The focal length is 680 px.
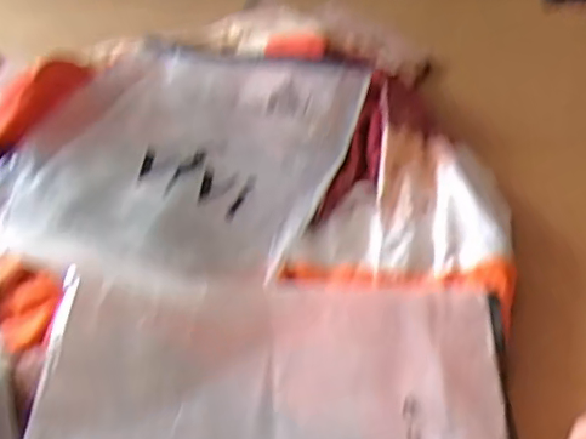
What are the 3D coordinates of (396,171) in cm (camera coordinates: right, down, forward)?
(11.4, -5.3, 74.9)

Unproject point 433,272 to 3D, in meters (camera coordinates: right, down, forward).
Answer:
(0.144, 0.054, 0.694)

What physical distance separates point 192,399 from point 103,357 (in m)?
0.093

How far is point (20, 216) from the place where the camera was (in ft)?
2.539

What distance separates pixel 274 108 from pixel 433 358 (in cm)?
39.9

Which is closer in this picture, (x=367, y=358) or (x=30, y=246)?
(x=367, y=358)

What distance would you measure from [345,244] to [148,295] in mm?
221

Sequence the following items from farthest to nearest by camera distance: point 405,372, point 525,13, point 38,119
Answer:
point 525,13 → point 38,119 → point 405,372

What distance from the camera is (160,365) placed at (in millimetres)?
620

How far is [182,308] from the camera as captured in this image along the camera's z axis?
650 mm

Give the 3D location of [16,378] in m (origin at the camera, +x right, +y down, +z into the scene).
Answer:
(-0.262, 0.151, 0.646)

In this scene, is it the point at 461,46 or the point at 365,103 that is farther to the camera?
the point at 461,46

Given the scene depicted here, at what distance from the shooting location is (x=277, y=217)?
77.0 cm

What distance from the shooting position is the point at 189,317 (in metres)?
0.646

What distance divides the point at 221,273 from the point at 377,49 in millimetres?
517

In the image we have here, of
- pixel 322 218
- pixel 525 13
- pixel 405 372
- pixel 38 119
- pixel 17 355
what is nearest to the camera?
pixel 405 372

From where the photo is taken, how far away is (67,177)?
80.6 centimetres

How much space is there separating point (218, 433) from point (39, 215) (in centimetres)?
35.3

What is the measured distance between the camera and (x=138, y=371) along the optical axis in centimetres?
62.0

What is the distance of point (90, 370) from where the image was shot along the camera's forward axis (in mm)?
616

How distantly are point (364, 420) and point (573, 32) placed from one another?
2.299 ft

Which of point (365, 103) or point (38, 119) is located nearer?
point (365, 103)

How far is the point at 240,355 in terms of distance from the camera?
627 millimetres
